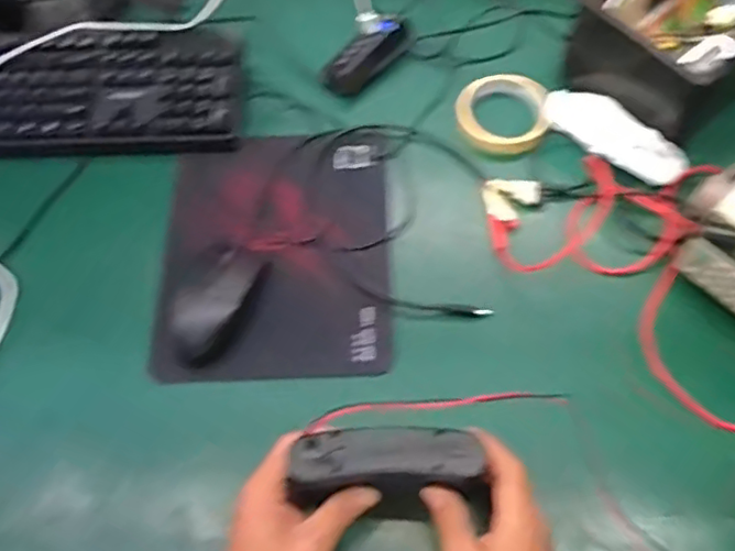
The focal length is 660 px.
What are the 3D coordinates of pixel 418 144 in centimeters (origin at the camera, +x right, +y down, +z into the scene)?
(5.2, -13.3, 67.4)

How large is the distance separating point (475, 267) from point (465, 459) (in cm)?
22.4

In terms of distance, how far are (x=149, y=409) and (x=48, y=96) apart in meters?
0.356

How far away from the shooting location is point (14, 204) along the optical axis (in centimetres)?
66.3

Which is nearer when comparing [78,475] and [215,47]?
[78,475]

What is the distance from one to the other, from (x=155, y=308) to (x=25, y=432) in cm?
14.6

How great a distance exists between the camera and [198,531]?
20.10 inches

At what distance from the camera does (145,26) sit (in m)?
0.713

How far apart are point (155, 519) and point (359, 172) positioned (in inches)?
14.28

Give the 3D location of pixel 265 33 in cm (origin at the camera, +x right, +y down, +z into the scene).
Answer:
(-11.0, -26.3, 72.5)

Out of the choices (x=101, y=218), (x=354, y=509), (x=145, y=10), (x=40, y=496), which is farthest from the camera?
(x=145, y=10)

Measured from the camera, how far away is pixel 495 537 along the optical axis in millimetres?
427

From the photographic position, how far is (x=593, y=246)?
0.626 meters

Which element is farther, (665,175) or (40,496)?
(665,175)

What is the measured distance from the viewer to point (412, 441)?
43.2 centimetres

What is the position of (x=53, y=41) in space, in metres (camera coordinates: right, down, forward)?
(-0.325, -0.243, 0.699)

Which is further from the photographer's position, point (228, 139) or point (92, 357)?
point (228, 139)

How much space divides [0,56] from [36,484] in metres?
0.442

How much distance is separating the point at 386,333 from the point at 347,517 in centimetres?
17.4

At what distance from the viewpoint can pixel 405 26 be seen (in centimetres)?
71.5

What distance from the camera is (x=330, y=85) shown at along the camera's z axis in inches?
27.83

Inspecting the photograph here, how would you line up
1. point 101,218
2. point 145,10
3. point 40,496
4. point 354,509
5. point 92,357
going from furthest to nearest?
1. point 145,10
2. point 101,218
3. point 92,357
4. point 40,496
5. point 354,509

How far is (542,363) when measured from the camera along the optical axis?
0.567 m
